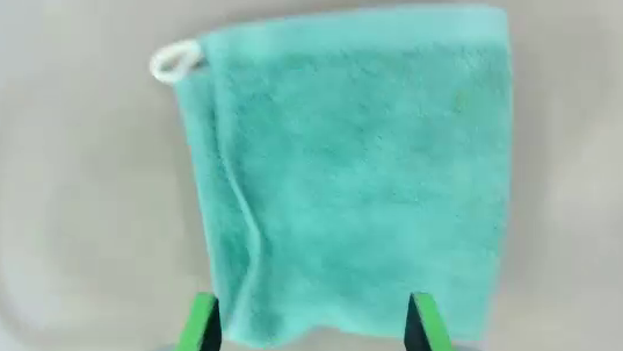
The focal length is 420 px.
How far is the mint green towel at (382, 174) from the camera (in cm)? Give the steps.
True size ~ 16.7 cm
Edge pixels: (196, 181), (509, 170)
Apparent size = sqrt((509 - 196)**2 + (181 - 170)**2) = 313 px
Depth = focal length * true size / apparent size = 420 * 16.7 / 313 = 22.4 cm
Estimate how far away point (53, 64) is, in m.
0.232
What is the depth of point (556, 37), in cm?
21.1
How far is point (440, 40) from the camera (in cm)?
18.9
